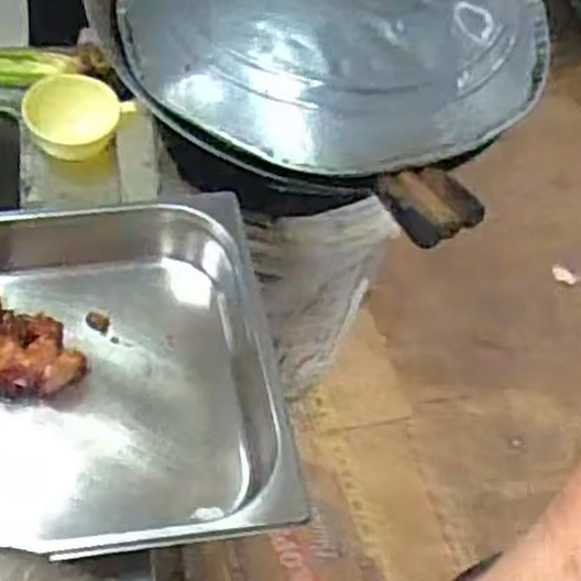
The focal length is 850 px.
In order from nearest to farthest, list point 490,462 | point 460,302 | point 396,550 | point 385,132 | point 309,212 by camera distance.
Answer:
point 385,132
point 309,212
point 396,550
point 490,462
point 460,302

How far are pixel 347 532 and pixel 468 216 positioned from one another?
0.71 m

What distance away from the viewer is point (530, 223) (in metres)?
1.98

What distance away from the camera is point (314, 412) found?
1.56 meters

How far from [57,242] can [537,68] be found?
64.4 cm

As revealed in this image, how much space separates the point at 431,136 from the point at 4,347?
51.8 cm

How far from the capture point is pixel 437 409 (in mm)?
1630

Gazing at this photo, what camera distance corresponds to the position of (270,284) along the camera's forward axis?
4.098 ft

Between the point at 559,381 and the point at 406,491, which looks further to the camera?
the point at 559,381

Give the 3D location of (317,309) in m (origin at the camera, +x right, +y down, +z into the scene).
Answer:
(0.040, 0.031, 1.337)

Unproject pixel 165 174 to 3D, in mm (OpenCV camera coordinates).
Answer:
(-180, -166, 1224)

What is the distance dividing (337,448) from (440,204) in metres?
0.73

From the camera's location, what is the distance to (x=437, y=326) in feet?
5.74

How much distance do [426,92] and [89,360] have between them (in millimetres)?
478

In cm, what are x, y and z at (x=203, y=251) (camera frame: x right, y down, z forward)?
(-8.0, -3.5, 77.1)

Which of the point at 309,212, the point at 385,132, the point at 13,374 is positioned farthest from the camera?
the point at 309,212

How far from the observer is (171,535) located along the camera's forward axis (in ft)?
1.88

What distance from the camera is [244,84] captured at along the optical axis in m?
0.94

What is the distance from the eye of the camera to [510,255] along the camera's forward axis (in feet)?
6.25

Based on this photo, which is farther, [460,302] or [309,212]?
[460,302]

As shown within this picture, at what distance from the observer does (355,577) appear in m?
1.38

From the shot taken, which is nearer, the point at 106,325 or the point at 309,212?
the point at 106,325
